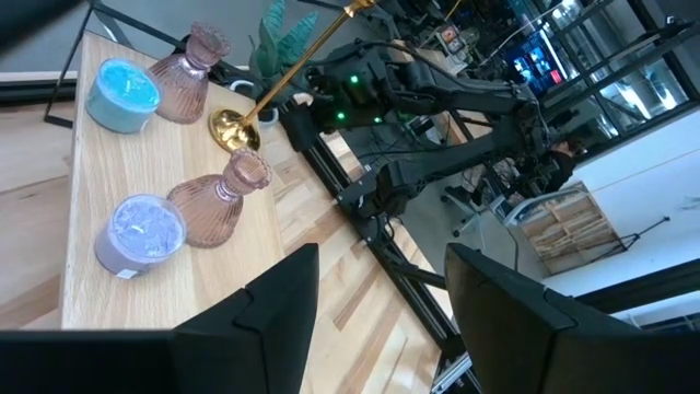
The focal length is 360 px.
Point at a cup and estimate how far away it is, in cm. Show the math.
Position in the image: (142, 235)
Opposite edges: (115, 212), (164, 261)
Size in pixels = √((164 − 115)² + (261 − 212)²) = 69 px
Real size ≈ 4.8 cm
Depth = focal length × real size ÷ size in pixels = 360 × 4.8 ÷ 69 = 25.0 cm
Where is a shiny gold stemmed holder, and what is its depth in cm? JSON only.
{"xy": [232, 130], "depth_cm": 42.9}
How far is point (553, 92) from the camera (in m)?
3.17
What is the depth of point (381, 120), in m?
0.55
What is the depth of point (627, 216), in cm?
423.9
